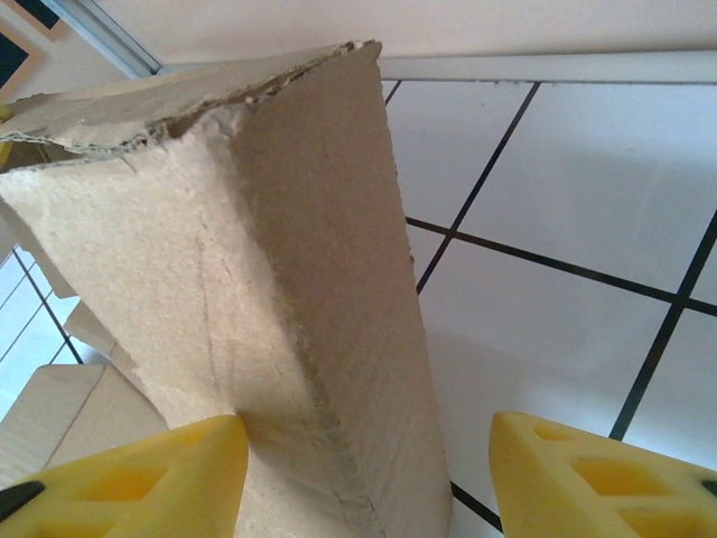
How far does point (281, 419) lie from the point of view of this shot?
8.4 centimeters.
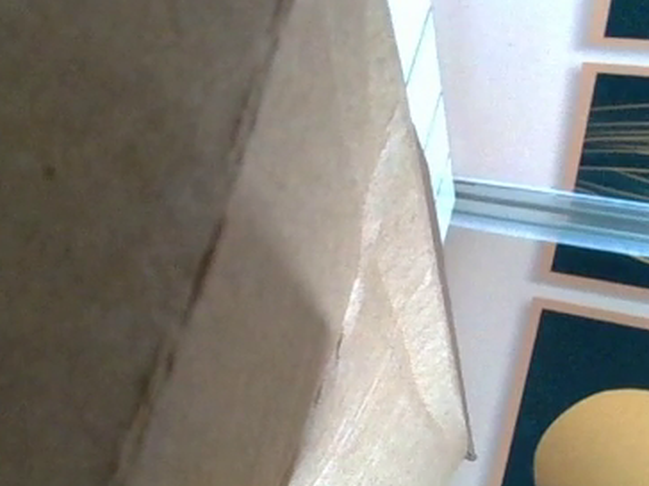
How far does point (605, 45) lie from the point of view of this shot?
56.8 centimeters.
